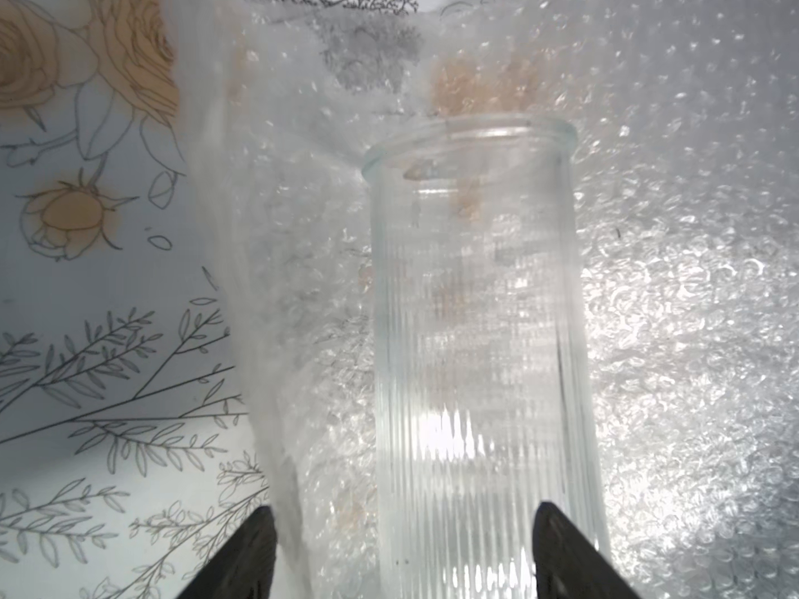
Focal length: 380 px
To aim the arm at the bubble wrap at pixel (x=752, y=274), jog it 0.148 m to the right and 0.028 m up.
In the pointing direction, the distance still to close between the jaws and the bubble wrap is 0.085 m.
